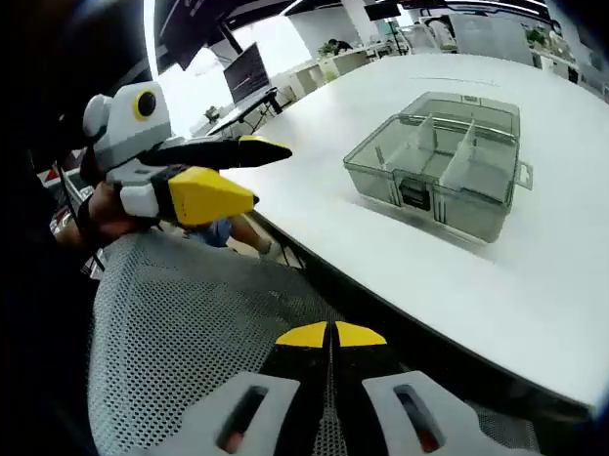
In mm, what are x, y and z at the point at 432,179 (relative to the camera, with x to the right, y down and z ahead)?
(95, -37, 130)

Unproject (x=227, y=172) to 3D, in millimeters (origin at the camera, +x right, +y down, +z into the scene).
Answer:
(-220, -157, 542)

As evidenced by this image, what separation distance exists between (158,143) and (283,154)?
126 millimetres

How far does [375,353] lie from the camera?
70 mm

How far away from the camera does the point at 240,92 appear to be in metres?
0.82

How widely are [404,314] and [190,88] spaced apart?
427.6cm

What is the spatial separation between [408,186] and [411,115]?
130 mm

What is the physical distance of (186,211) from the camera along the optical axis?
0.322ft

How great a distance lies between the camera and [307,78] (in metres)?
3.59

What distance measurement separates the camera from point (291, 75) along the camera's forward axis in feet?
11.62

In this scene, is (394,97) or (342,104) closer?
(394,97)

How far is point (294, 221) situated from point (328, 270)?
0.08 m

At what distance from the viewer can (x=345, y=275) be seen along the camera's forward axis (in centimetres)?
17.9

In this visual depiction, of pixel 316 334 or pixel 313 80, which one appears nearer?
pixel 316 334

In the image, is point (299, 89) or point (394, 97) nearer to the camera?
point (394, 97)

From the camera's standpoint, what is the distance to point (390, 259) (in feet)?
0.54

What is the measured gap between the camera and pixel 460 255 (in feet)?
0.42
